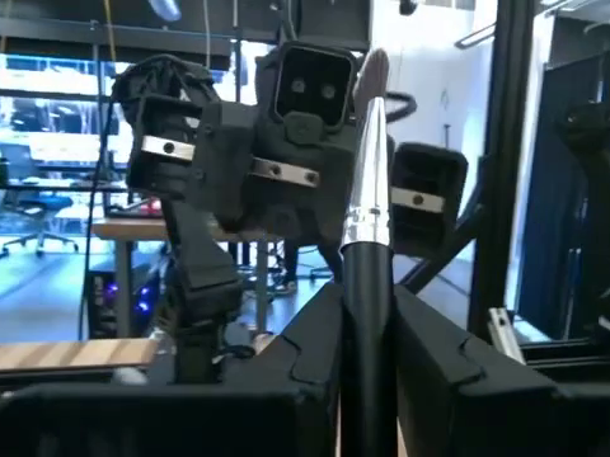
Between pixel (102, 229) and pixel (572, 42), the greater distance from the camera belongs to pixel (572, 42).
The distance separating pixel (1, 207) and pixel (483, 298) is roughly 4.7 m.
Pixel (43, 357) sits 0.6 m from the camera.
Depth-wise, pixel (1, 207) exceeds pixel (483, 298) by 3.5 m.
The camera's distance to pixel (134, 232) comes out to 1.7 m.
The straight-line distance between pixel (406, 325) and pixel (134, 232) is 1.7 m.
The straight-line distance between pixel (572, 42) and pixel (102, 229) is 3.8 m.
